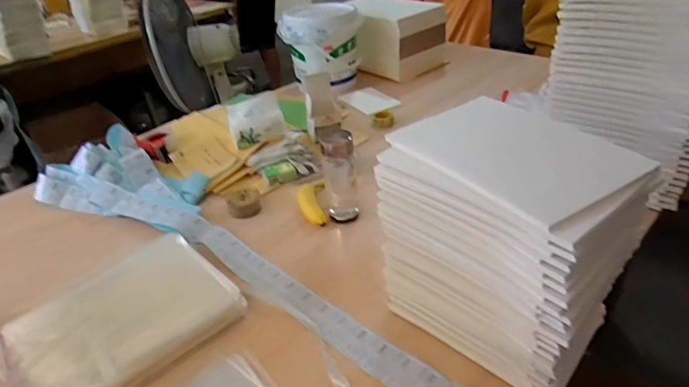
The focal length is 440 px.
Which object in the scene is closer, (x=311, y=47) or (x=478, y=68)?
(x=311, y=47)

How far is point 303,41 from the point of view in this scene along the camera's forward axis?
4.652 ft

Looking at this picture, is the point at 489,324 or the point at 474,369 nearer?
the point at 489,324

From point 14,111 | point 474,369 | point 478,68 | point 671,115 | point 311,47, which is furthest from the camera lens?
point 14,111

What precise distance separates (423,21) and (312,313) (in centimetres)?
128.7

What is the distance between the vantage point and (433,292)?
616 mm

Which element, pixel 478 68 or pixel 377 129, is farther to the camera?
pixel 478 68

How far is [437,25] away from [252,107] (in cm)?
81.2

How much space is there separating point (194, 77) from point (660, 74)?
1450mm

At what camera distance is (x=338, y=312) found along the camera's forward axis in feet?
2.326

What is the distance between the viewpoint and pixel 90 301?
728mm

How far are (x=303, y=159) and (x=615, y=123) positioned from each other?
674 mm

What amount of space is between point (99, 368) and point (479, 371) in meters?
0.539

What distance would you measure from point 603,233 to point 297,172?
0.695m

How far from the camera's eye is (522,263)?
1.516ft

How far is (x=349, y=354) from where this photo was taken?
25.41 inches

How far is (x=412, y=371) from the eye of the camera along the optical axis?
2.005 ft

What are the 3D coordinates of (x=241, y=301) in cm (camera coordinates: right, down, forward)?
(-16.9, 17.8, 72.6)

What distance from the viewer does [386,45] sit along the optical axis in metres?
1.513

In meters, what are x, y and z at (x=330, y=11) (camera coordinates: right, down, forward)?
(-0.046, -0.591, 1.428)

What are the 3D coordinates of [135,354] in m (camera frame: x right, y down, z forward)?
(-0.308, 0.236, 0.647)

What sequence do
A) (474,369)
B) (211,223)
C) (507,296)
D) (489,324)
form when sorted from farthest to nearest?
1. (211,223)
2. (474,369)
3. (489,324)
4. (507,296)

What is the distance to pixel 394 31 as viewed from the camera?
1476 millimetres
